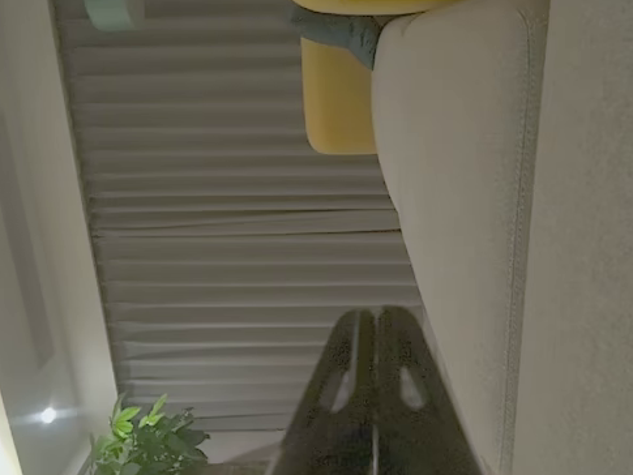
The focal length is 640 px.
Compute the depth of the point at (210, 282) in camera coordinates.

The point at (210, 282) is at a depth of 4.16 meters.

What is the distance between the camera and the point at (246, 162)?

The z-distance from the camera to the point at (246, 162) is 3.90 meters.

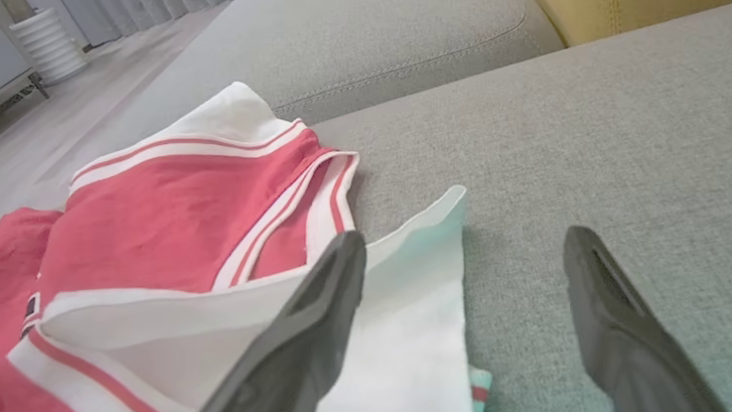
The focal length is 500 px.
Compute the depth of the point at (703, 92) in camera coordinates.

The point at (703, 92) is at a depth of 0.20 meters.

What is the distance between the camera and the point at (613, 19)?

The z-distance from the camera to the point at (613, 19) is 0.42 meters.

